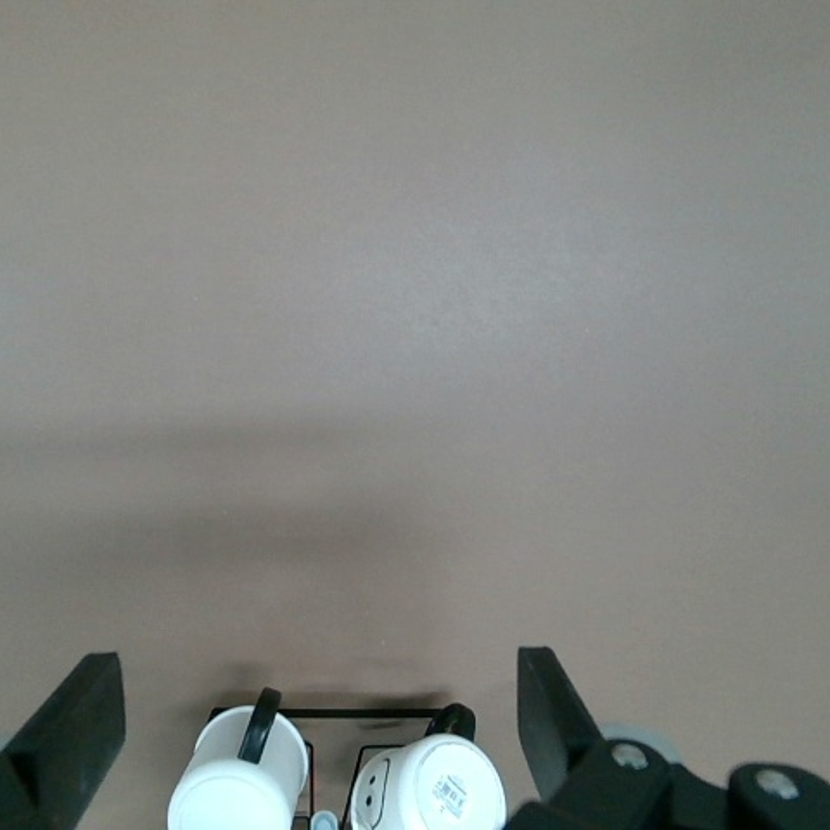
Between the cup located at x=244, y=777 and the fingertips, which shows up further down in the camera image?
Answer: The cup located at x=244, y=777 is further down in the camera image.
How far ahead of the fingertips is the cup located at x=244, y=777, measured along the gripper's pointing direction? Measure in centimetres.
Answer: It's 27.1cm.
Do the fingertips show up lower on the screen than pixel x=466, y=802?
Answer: No.
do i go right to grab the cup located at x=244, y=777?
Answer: No
